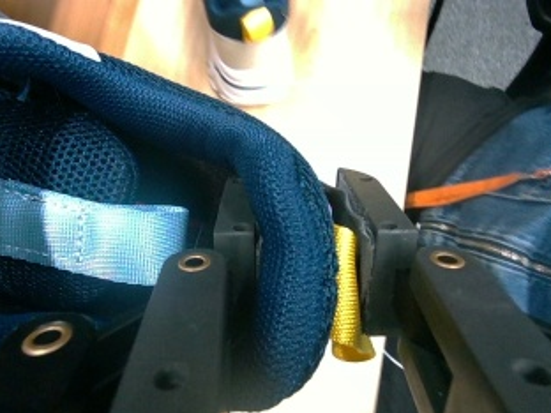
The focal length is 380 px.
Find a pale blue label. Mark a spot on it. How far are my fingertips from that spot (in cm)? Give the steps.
Where the fingertips would meet: at (290, 195), depth ≈ 10.8 cm
Pale blue label: at (75, 232), depth ≈ 10.3 cm
Ahead = object depth - fingertip depth = 10.3 - 10.8 = -0.5 cm
Right of the fingertips ≈ -5.8 cm
Down from the fingertips ≈ 1.0 cm
Distance = √(ahead² + right² + down²) = √((-0.5)² + (-5.8)² + 1.0²) = 5.9 cm
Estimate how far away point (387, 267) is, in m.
0.086
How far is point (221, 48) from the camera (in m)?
0.334
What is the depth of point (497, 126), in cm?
43.1
